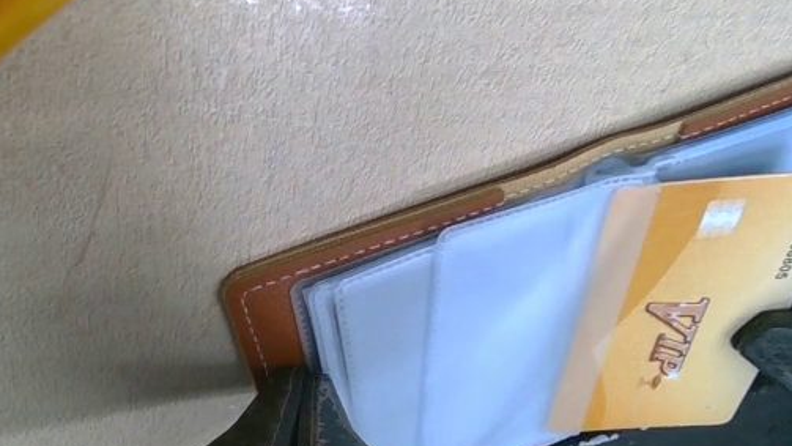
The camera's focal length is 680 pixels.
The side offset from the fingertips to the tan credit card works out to 9.3 centimetres right.
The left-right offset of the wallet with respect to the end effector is 3.0 centimetres right.
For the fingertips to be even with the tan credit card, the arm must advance 2.5 centimetres.
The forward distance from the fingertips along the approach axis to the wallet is 0.8 centimetres.
